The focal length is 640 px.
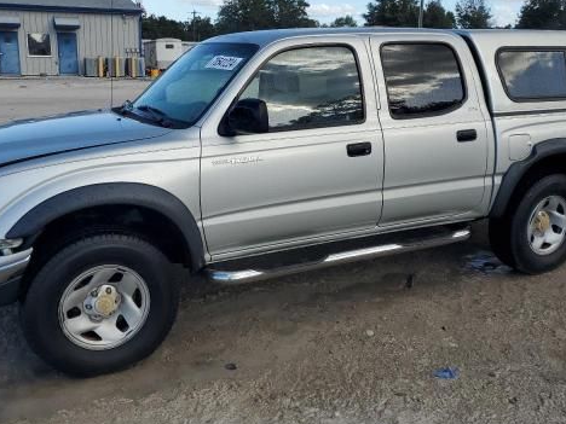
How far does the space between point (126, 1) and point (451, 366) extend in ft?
113

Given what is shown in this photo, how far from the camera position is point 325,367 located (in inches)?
146

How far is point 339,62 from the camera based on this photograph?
4.16m

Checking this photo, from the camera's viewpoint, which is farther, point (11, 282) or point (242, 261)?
point (242, 261)

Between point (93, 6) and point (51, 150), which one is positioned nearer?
point (51, 150)

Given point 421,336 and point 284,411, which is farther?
point 421,336

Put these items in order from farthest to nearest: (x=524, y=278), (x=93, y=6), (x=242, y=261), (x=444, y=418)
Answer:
1. (x=93, y=6)
2. (x=524, y=278)
3. (x=242, y=261)
4. (x=444, y=418)

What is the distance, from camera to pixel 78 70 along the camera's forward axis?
1310 inches

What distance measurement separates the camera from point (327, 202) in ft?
13.4

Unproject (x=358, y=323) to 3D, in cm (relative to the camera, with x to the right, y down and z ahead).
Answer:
(51, 75, 430)

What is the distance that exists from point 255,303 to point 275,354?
766 millimetres

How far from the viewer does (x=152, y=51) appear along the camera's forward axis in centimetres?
3738

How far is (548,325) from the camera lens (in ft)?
14.2

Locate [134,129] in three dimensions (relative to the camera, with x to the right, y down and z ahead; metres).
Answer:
(-0.88, -0.49, 3.77)

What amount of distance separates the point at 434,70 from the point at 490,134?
62 cm

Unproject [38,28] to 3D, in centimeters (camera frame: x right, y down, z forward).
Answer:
(-1236, -928, 3197)

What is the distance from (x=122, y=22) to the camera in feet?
110

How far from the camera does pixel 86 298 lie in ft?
11.5

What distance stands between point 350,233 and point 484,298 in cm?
124

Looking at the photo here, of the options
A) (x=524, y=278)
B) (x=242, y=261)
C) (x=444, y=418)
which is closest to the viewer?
(x=444, y=418)

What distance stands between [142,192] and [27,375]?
124 cm

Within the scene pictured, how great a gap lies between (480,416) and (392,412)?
442mm

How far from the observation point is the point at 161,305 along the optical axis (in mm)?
3655
